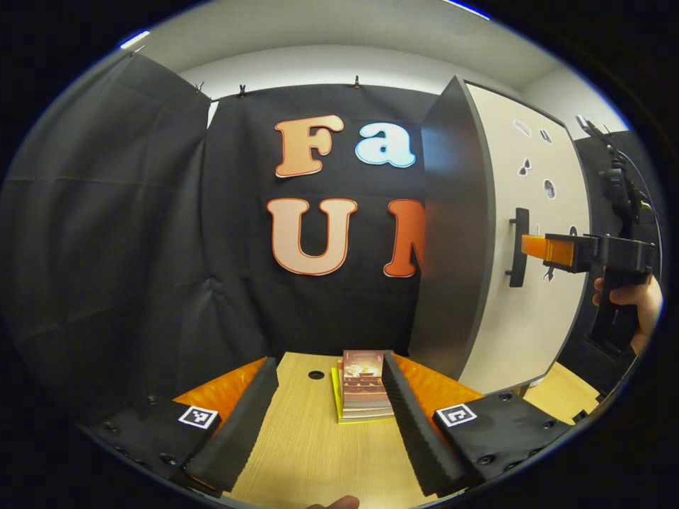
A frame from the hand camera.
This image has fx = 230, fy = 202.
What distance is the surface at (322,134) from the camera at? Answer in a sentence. Its depth is about 80.3 centimeters.
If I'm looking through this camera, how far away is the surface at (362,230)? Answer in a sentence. I'd say 81.0 centimeters.
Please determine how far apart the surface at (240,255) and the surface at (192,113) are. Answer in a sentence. I get 75.7 centimeters.
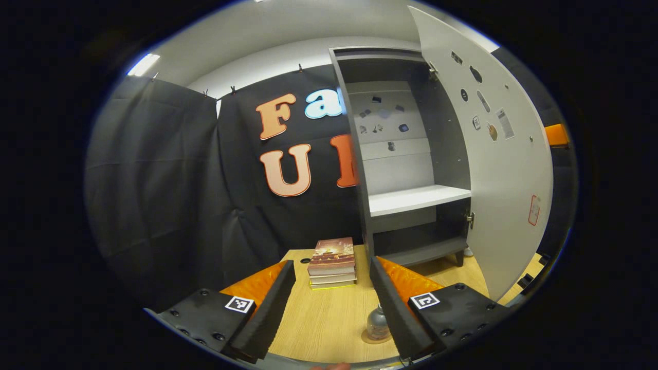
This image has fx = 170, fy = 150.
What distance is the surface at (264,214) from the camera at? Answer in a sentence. Its depth is about 100.7 centimeters.
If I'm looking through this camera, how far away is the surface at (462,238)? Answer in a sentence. I'd say 42.1 centimeters.
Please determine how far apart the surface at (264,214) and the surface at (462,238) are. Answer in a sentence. I get 107.8 centimeters.
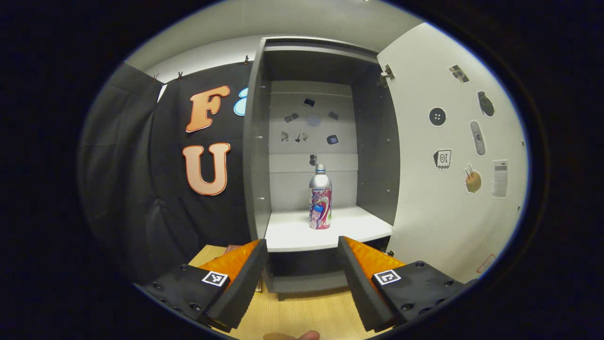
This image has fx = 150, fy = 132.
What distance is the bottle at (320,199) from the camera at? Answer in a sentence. Its depth is about 38.8 centimeters.
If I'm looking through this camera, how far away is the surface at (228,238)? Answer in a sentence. I'd say 75.6 centimeters.
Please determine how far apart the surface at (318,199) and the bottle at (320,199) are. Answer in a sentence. I get 0.6 centimeters.
